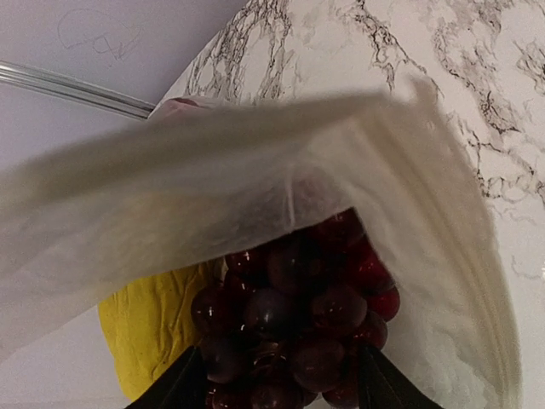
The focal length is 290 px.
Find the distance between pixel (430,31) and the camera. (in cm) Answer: roughly 13.7 cm
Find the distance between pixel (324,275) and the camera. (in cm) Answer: roughly 10.2 cm
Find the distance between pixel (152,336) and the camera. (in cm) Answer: roughly 10.1 cm
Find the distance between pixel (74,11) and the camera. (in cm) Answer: roughly 30.6 cm
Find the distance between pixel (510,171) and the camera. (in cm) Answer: roughly 10.1 cm
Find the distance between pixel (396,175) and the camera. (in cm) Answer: roughly 14.1 cm
